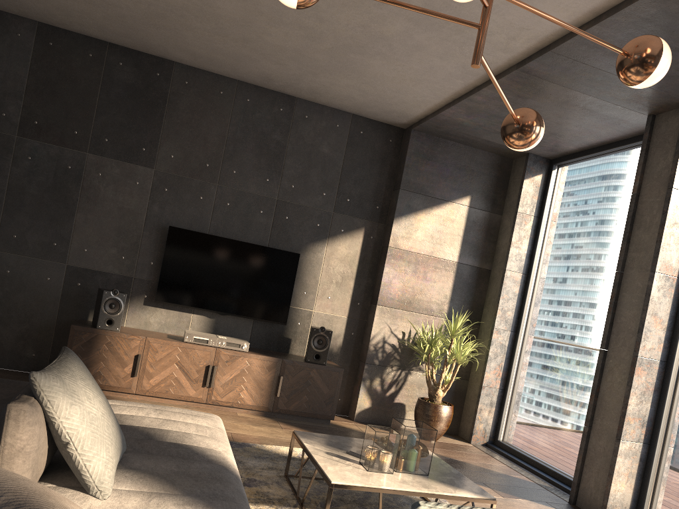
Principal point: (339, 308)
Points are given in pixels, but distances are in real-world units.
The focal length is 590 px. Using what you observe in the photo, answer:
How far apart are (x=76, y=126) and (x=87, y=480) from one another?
4184mm

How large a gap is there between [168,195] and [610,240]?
13.0 feet

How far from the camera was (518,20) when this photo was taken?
3544 mm

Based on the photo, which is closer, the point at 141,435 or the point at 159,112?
the point at 141,435

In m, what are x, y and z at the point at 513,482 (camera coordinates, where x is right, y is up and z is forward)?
(1.41, -1.42, 4.76)

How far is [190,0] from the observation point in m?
4.13

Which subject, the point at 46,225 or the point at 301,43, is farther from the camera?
the point at 46,225

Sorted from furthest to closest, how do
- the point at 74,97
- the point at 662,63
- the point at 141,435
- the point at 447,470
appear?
the point at 74,97, the point at 447,470, the point at 141,435, the point at 662,63

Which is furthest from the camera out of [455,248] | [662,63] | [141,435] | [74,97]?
[455,248]

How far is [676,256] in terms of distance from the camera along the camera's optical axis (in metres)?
4.13

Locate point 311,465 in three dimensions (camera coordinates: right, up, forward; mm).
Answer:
(-195, -1090, 4051)

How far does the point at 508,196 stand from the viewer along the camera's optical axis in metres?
6.20

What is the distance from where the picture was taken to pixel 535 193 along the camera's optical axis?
19.5ft

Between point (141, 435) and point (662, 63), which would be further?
point (141, 435)

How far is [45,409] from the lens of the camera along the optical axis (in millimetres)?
1952

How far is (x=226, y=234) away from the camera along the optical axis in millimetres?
5657

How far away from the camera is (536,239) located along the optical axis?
5.95 m

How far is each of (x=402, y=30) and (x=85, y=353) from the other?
353 centimetres

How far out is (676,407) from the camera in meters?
4.08

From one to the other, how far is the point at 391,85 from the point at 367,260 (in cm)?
178

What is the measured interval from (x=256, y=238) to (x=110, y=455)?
3835 millimetres

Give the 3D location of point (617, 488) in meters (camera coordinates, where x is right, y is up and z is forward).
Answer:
(1.96, -1.27, 4.13)

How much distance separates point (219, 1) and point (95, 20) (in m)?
1.44
